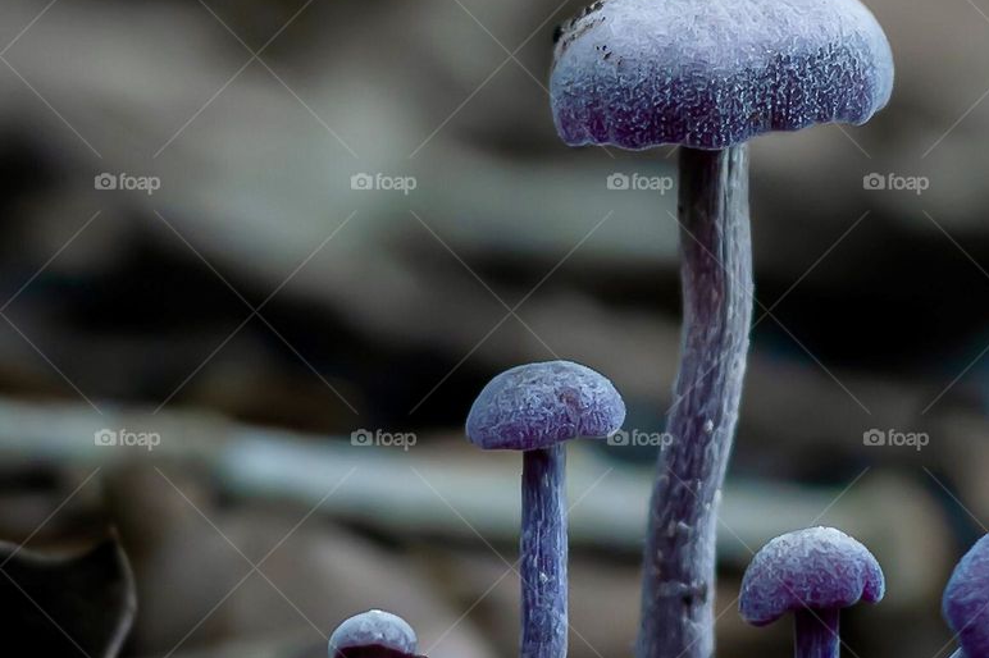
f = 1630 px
The 3D distance between the purple mushroom at 705,109 and the mushroom stem at 689,473 comes to 0.032 metres.
Of the spot at 452,612 and the mushroom cap at 718,63, the one nearer the lens is the mushroom cap at 718,63.
The camera's distance to the mushroom stem at 689,473 comes out to 0.132 metres.
